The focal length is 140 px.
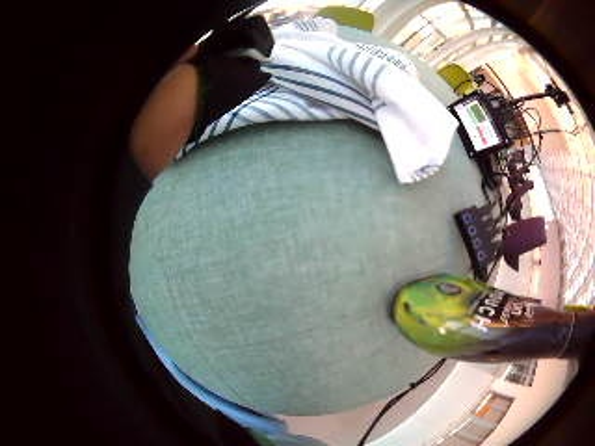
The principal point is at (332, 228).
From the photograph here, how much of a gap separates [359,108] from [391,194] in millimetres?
88

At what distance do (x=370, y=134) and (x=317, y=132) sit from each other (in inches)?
2.31

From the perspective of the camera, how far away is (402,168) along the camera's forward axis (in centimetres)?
10.8

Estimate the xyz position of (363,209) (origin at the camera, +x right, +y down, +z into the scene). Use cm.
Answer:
(2.7, -1.7, 12.2)

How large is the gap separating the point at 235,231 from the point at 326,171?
0.089 meters

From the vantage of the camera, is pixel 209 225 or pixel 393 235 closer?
pixel 209 225

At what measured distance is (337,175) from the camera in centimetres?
11.8

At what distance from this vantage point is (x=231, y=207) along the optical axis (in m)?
0.095

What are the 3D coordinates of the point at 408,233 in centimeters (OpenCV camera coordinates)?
(7.7, 0.5, 13.3)

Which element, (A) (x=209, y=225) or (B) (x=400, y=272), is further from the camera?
(B) (x=400, y=272)

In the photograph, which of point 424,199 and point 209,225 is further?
point 424,199

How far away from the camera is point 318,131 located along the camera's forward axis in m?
0.116

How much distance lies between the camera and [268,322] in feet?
0.317

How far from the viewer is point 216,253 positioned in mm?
90

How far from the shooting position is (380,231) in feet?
0.411

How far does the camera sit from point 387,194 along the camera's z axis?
13.0cm

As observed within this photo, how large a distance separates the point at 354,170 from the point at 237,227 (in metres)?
0.111

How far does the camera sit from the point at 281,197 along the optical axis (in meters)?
0.105

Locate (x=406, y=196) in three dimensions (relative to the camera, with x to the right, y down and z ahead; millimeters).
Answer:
(77, -34, 136)

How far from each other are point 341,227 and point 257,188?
7.5 cm

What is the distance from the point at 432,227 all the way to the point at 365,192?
0.312ft
